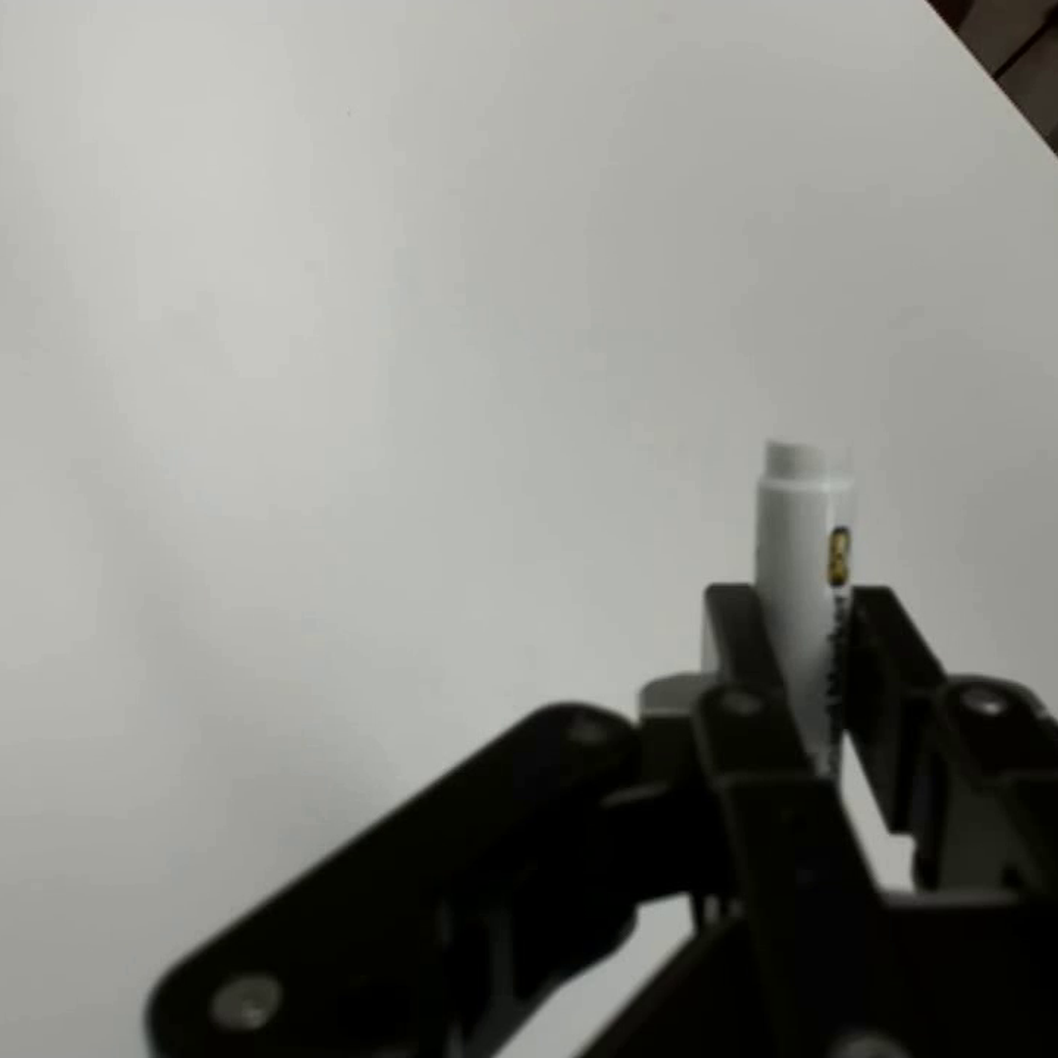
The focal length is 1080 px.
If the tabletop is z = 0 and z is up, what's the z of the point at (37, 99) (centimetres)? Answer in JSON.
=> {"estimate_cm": 0.0}
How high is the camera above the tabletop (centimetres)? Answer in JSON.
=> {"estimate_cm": 32.6}
